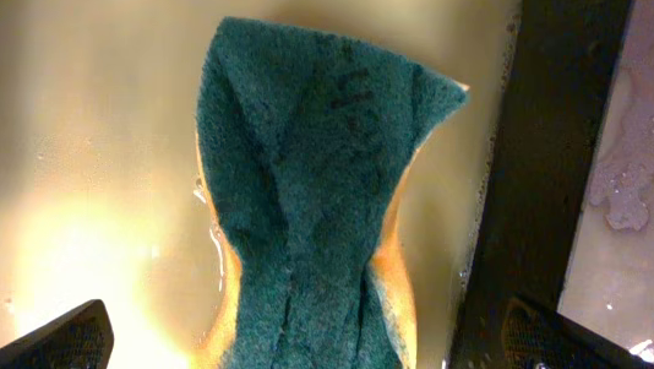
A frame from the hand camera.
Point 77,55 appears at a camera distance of 12.6 centimeters.
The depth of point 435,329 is 14.0 centimeters.
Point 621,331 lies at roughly 14.3 centimeters from the camera.
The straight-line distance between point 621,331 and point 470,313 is 5.6 centimeters.
